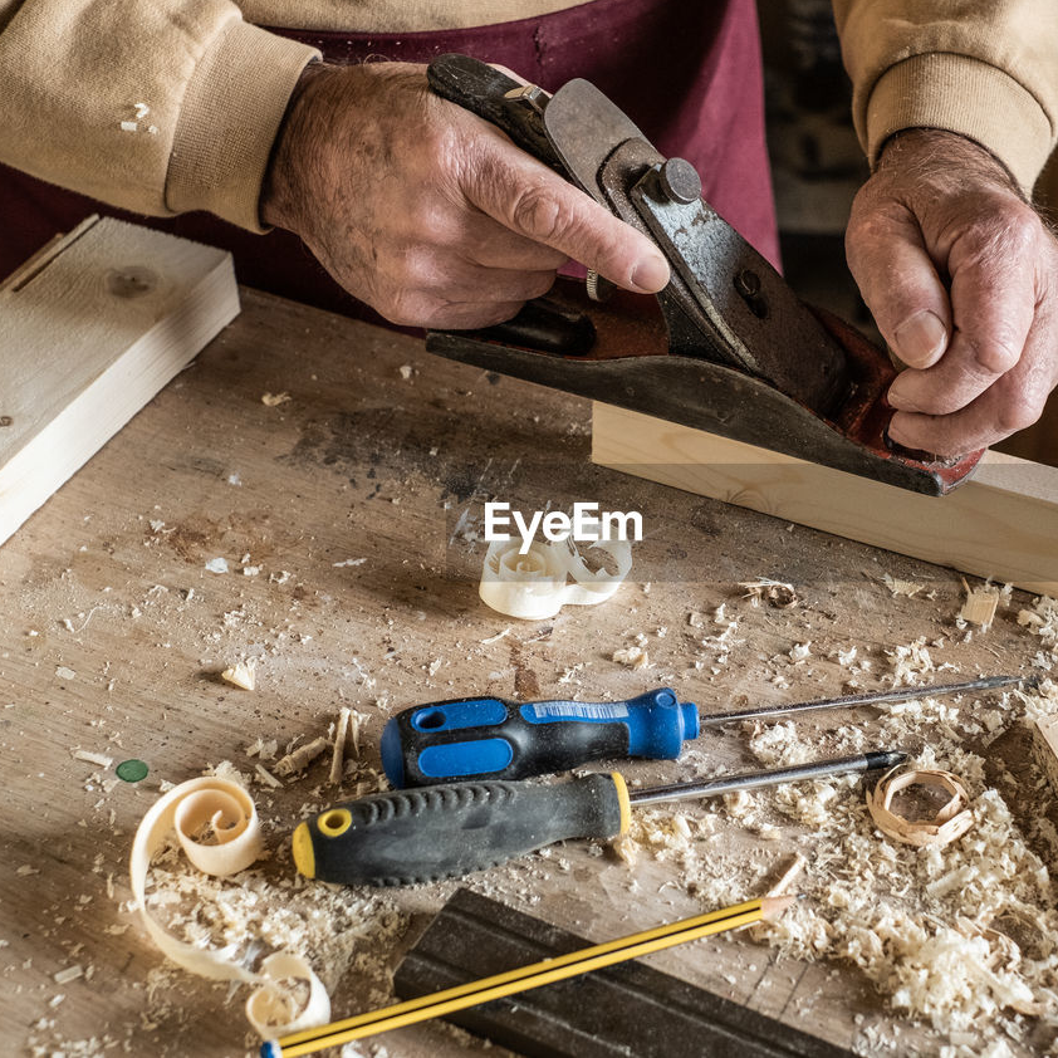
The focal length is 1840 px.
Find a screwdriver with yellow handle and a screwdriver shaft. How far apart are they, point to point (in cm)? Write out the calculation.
Screwdriver with yellow handle: pixel (503, 821), depth ≈ 57.0 cm
Screwdriver shaft: pixel (870, 698), depth ≈ 63.7 cm
Gap across the image ≈ 12.4 cm
Depth gap = 63.7 − 57.0 = 6.7 cm
Distance = √(gap across the image² + depth gap²) = √(12.4² + 6.7²) = 14.1 cm
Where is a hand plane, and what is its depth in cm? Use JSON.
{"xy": [700, 310], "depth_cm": 67.0}
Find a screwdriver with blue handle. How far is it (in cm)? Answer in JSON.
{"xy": [573, 733], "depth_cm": 59.9}
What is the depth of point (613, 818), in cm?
58.2
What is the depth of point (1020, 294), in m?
0.67
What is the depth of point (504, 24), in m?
0.79
